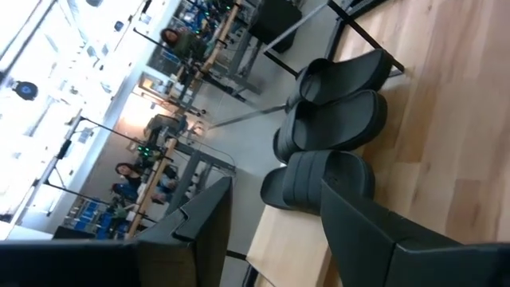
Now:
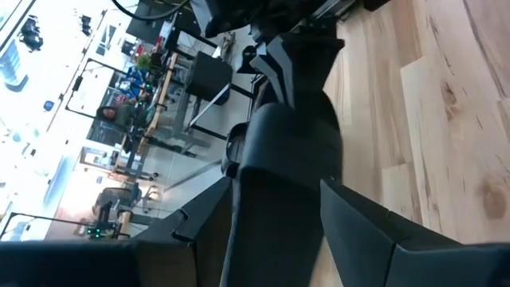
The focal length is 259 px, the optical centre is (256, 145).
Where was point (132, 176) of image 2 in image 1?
[182, 108]
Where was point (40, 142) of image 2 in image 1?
[108, 59]
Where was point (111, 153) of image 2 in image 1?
[167, 82]
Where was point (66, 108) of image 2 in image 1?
[134, 29]
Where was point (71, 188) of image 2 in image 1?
[129, 107]
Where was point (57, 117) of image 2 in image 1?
[125, 38]
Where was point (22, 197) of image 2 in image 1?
[89, 106]
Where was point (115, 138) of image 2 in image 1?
[172, 69]
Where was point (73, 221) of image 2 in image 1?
[128, 136]
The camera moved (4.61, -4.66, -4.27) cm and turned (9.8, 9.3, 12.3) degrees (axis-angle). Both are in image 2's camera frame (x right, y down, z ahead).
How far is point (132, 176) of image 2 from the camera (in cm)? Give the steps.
In image 1: (182, 108)
Lens distortion: small
Without the rotation = (182, 108) rotated by (-9.8, -9.3, -12.3) degrees = (133, 174)
Parallax in y = 174 - 176 = -2 px, too small to triangulate
Depth by eye ~ 391.6 cm
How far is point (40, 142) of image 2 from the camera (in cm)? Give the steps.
In image 1: (108, 59)
Lens distortion: small
Without the rotation = (108, 59) rotated by (-9.8, -9.3, -12.3) degrees = (40, 139)
Parallax in y = 139 - 142 = -3 px, too small to triangulate
Depth by eye ~ 350.2 cm
